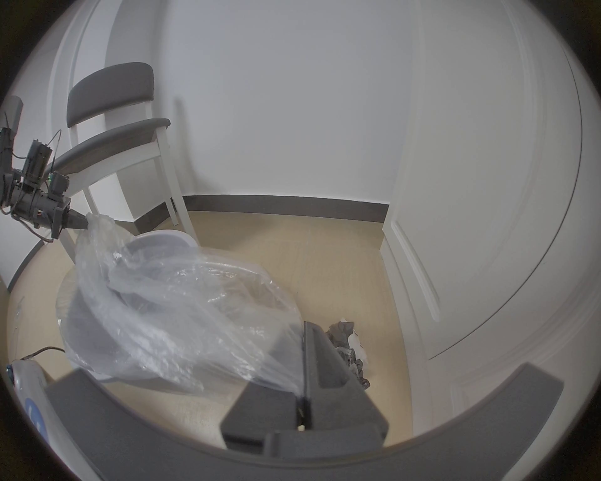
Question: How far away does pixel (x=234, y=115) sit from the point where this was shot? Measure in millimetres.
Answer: 513 mm

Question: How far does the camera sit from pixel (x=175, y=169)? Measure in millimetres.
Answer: 678 mm

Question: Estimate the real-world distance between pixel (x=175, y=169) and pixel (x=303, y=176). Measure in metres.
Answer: 0.682 m

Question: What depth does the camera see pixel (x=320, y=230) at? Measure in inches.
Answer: 25.6 in

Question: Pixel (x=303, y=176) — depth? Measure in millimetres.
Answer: 639 mm

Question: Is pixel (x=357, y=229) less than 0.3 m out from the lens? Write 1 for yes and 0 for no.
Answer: 0

